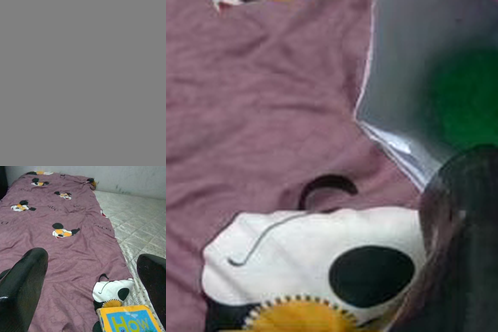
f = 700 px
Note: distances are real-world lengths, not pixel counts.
measured distance the spot at x=490, y=233 to the spot at x=259, y=320: 366 mm
larger camera distance the spot at x=399, y=110 or the spot at x=207, y=148: the spot at x=207, y=148
the spot at x=490, y=233 observed depth: 70 mm
the spot at x=166, y=134 z-depth: 559 mm
the spot at x=184, y=148 ↔ the spot at x=166, y=134 distance: 27 mm
camera depth of the spot at x=184, y=148: 540 mm
the spot at x=259, y=320 depth value: 422 mm
the spot at x=418, y=298 distance to camera: 68 mm
